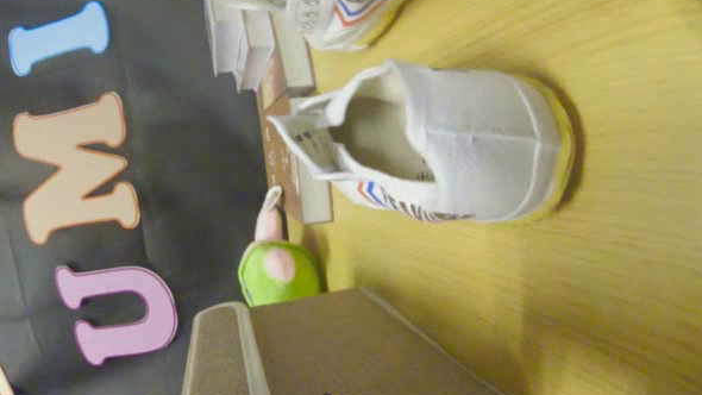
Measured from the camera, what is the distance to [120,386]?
0.826 meters

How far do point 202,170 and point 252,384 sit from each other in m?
0.803

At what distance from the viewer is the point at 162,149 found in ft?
2.838

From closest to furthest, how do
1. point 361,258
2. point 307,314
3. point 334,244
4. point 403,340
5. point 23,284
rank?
point 403,340
point 307,314
point 361,258
point 334,244
point 23,284

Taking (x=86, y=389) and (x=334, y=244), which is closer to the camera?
(x=334, y=244)

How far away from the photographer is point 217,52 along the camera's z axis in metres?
0.523

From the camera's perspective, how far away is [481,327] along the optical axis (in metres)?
0.220

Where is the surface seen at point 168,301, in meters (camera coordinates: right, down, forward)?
(-0.457, 0.300, 0.875)

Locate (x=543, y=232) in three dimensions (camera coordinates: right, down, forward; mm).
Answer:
(94, 15, 172)

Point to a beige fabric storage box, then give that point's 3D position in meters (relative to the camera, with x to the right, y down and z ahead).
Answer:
(371,370), at (0.018, 0.118, 0.217)

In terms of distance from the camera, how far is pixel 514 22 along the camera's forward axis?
6.32 inches

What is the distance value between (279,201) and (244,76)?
0.231 m

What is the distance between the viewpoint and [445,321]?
0.262 metres

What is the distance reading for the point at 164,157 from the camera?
86.8 centimetres

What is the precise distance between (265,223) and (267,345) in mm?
359

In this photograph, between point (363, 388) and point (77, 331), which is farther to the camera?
point (77, 331)

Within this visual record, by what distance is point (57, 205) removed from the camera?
2.527 feet

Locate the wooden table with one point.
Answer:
(657, 204)

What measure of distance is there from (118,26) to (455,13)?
0.963 m

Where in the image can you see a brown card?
(276, 168)
